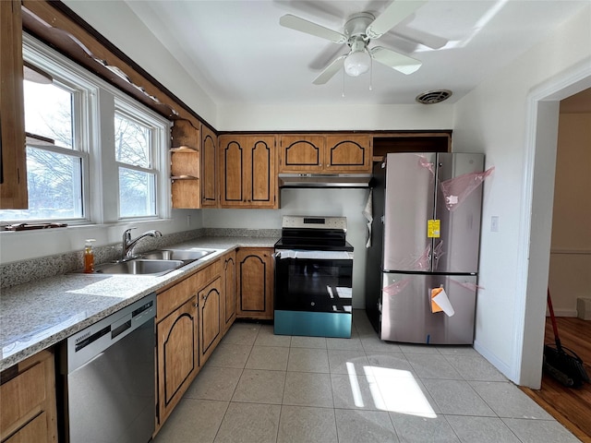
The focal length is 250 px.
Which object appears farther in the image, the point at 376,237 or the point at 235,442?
the point at 376,237

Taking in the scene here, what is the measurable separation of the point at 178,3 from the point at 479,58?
214 cm

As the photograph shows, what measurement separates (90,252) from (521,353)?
2.92 m

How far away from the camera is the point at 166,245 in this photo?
7.54ft

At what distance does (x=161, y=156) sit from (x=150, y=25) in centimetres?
104

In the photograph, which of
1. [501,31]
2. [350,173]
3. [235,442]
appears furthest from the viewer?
[350,173]

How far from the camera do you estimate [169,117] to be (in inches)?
90.2

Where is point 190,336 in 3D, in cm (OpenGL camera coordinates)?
(-68, -75, -161)

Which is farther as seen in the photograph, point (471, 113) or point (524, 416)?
point (471, 113)

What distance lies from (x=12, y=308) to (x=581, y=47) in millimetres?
3002

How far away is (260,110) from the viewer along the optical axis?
2.85m

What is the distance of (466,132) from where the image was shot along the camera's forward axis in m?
2.47

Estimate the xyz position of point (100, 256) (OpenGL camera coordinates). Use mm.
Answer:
(-1254, -222, -1582)

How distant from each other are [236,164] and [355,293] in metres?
2.14

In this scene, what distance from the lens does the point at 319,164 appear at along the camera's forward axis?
2.77 meters

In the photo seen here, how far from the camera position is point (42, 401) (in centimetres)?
75

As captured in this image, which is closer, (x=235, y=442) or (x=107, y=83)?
(x=235, y=442)

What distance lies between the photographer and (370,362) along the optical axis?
6.69ft

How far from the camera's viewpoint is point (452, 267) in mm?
2215

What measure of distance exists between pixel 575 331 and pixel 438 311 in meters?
1.68

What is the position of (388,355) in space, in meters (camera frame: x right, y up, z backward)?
(0.80, -1.16, -2.13)

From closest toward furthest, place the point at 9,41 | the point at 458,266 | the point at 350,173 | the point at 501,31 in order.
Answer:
the point at 9,41
the point at 501,31
the point at 458,266
the point at 350,173

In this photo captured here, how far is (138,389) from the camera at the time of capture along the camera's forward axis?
112 cm
